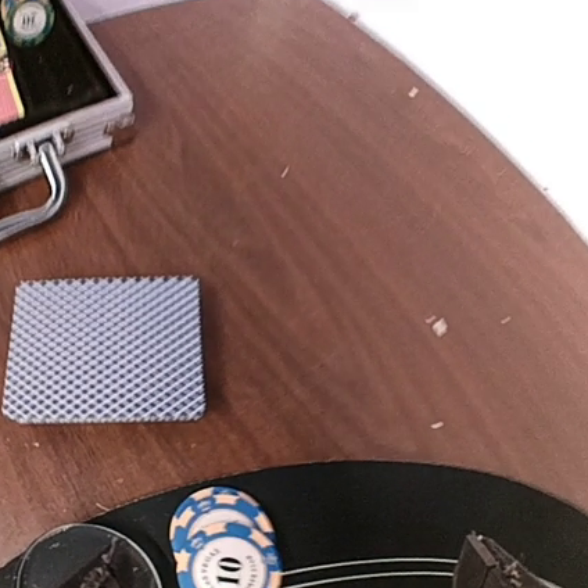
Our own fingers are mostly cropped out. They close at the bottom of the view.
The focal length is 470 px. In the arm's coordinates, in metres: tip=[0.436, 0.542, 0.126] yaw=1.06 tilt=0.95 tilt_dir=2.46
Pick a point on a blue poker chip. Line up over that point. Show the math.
Blue poker chip: pixel (228, 566)
Going straight down, the gripper lands at: (252, 568)
Error right in the image ~ -0.009 m
Error up in the image ~ 0.000 m
Image right, in the arm's axes = (cos(yaw), sin(yaw)) = (cos(1.06), sin(1.06)) = (0.489, 0.872)
Image up, in the arm's axes = (-sin(yaw), cos(yaw)) = (-0.872, 0.489)
Move = error right * image right + error up * image up = -0.009 * (0.489, 0.872) + 0.000 * (-0.872, 0.489) = (-0.004, -0.008) m
New position = tip + move = (0.436, 0.542) + (-0.004, -0.008) = (0.432, 0.534) m
Length of the move = sqrt((-0.004)**2 + (-0.008)**2) = 0.009 m
Lined up already (within 0.02 m)? 0.009 < 0.02, so yes
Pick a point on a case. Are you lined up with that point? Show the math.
Case: pixel (74, 94)
Going straight down, the gripper lands at: (252, 568)
Error right in the image ~ -0.119 m
Error up in the image ~ 0.238 m
Image right, in the arm's axes = (cos(yaw), sin(yaw)) = (cos(1.06), sin(1.06)) = (0.489, 0.872)
Image up, in the arm's axes = (-sin(yaw), cos(yaw)) = (-0.872, 0.489)
Move = error right * image right + error up * image up = -0.119 * (0.489, 0.872) + 0.238 * (-0.872, 0.489) = (-0.266, 0.013) m
New position = tip + move = (0.436, 0.542) + (-0.266, 0.013) = (0.170, 0.555) m
Length of the move = sqrt((-0.266)**2 + 0.013**2) = 0.266 m
Lined up (within 0.02 m)? 0.266 >= 0.02, so no
